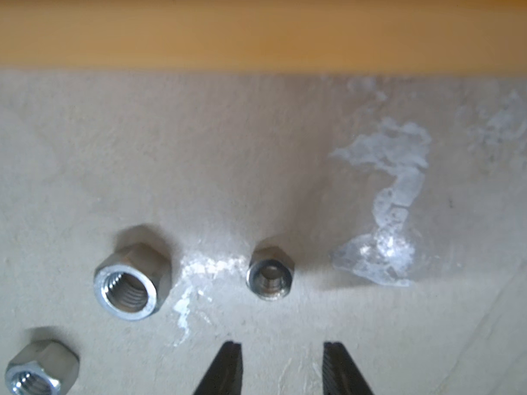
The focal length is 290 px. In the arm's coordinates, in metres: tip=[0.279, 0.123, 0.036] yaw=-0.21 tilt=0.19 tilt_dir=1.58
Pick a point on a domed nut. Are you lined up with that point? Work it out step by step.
Domed nut: pixel (271, 269)
Spot straight below the gripper: (286, 305)
Offset right in the image ≈ -0.006 m
Offset up in the image ≈ 0.018 m
Image right, in the arm's axes = (cos(yaw), sin(yaw)) = (cos(-0.21), sin(-0.21)) = (0.978, -0.208)
Image up, in the arm's axes = (-sin(yaw), cos(yaw)) = (0.208, 0.978)
Move = offset right · image right + offset up · image up = -0.006 · (0.978, -0.208) + 0.018 · (0.208, 0.978) = (-0.002, 0.019) m
New position = tip + move = (0.279, 0.123) + (-0.002, 0.019) = (0.277, 0.142) m
Distance to move = √((-0.002)² + 0.019²) = 0.019 m
Lined up (within 0.02 m)? 0.019 < 0.02, so yes
